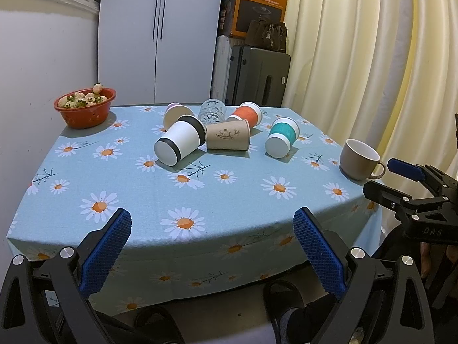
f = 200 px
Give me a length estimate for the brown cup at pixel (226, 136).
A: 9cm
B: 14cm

A

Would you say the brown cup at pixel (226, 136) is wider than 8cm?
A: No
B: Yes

A

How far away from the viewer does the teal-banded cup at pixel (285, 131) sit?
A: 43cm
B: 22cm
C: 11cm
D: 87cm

A

